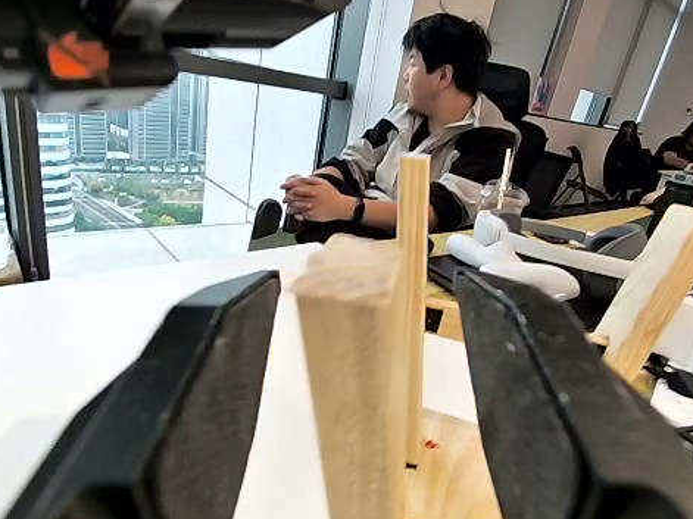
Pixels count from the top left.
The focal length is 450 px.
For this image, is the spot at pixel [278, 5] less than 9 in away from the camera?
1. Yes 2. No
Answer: 1.
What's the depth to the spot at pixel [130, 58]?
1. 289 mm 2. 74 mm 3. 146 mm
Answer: 3.
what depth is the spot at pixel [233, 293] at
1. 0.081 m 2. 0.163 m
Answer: 1.
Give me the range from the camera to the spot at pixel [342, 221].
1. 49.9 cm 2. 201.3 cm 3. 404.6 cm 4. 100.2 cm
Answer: 4.
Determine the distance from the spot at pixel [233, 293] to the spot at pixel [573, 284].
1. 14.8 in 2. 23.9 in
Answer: 2.
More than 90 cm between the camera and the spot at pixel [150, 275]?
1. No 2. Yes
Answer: 1.
